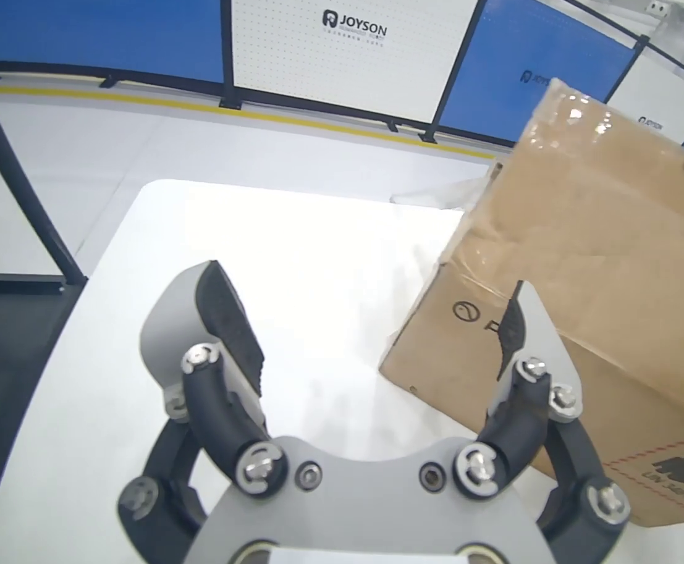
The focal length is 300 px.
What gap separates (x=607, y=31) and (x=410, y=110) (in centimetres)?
153.7

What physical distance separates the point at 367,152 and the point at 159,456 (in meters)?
2.091

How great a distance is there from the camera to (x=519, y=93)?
6.672 ft

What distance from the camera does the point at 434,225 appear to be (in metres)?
0.495

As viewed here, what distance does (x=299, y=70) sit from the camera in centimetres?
182.7

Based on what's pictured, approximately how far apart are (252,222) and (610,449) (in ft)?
1.450

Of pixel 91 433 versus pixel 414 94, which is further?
pixel 414 94

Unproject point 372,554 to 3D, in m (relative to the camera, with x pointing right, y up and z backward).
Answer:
(0.005, -0.048, -0.051)

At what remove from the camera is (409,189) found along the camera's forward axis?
1.775m

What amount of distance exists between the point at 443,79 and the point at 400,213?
2.033 metres

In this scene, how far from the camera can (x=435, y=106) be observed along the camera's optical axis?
6.793ft

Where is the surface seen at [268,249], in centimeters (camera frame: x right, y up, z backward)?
(-9.4, 4.2, -38.7)

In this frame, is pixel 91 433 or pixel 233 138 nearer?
pixel 91 433

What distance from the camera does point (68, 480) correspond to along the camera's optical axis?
214 mm

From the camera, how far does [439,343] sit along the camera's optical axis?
0.228 m

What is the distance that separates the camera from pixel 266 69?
1.813 metres

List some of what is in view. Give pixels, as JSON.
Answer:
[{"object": "box", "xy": [586, 265]}]
